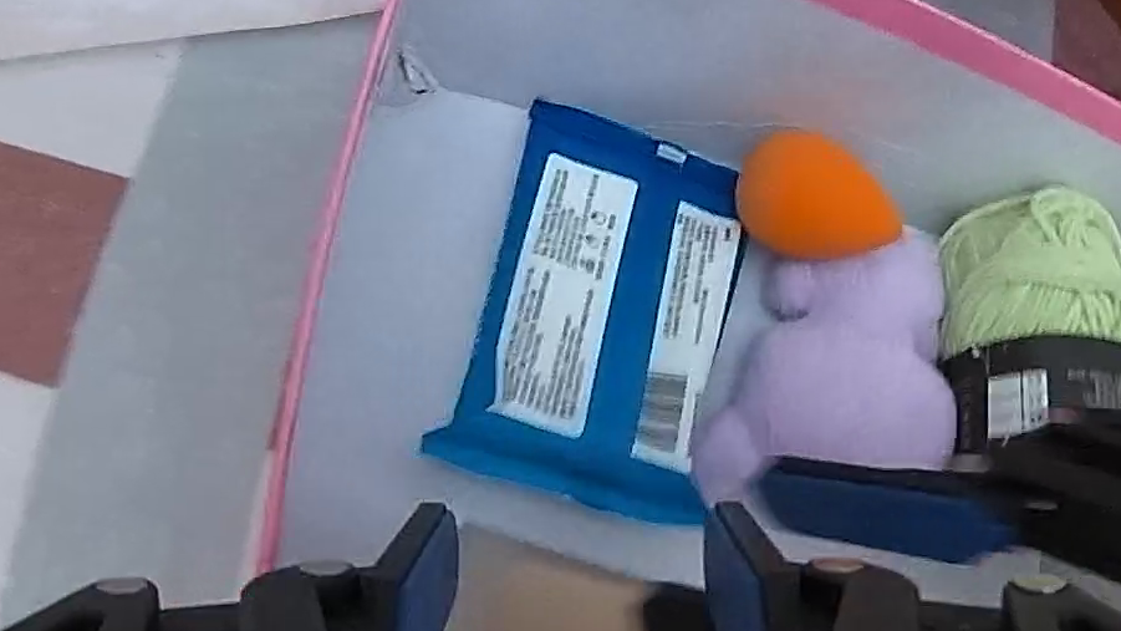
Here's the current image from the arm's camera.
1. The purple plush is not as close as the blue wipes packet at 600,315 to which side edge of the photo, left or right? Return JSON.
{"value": "left"}
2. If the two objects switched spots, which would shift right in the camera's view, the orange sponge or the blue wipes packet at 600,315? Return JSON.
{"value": "the blue wipes packet"}
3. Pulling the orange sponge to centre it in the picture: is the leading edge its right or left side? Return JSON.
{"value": "left"}
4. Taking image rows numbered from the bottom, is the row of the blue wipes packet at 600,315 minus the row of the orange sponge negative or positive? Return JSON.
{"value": "negative"}
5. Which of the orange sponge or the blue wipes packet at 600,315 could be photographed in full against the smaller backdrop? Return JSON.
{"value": "the orange sponge"}
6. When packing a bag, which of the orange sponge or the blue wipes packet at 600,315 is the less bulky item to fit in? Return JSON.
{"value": "the orange sponge"}
